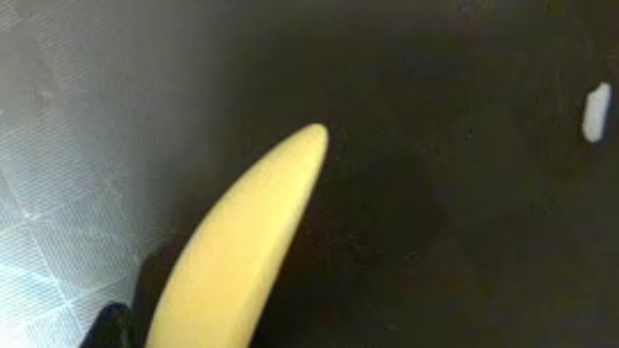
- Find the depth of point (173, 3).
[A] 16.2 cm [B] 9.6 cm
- B
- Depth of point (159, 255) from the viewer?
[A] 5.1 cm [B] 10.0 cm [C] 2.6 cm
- B
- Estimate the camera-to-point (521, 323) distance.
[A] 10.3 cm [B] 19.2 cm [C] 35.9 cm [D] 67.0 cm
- A
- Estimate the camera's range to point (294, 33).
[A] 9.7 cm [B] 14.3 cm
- A
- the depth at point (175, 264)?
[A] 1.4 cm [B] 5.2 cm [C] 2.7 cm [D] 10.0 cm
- D
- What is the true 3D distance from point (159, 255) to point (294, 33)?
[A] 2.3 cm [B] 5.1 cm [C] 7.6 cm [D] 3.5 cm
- D
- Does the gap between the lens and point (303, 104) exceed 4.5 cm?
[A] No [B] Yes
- B
